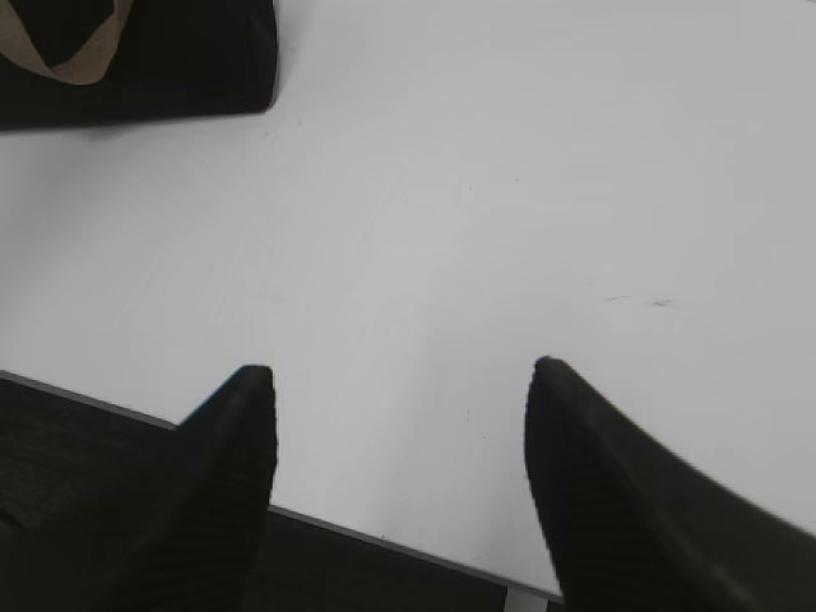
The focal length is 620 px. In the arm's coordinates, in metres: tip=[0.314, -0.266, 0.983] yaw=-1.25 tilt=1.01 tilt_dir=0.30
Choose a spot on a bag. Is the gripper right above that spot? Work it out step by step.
Bag: at (83, 63)
Where the gripper would land: (383, 583)
Gap right in the image ≈ -0.194 m
Gap up in the image ≈ 0.296 m
Image right, in the arm's axes = (cos(yaw), sin(yaw)) = (cos(-1.25), sin(-1.25)) = (0.315, -0.949)
Image up, in the arm's axes = (-sin(yaw), cos(yaw)) = (0.949, 0.315)
Move = gap right × image right + gap up × image up = -0.194 × (0.315, -0.949) + 0.296 × (0.949, 0.315) = (0.220, 0.277) m
Goal = tip + move = (0.314, -0.266) + (0.220, 0.277) = (0.534, 0.011) m
Distance to move = √(0.220² + 0.277²) = 0.354 m
Lined up (within 0.02 m)? 0.354 ≥ 0.02, so no
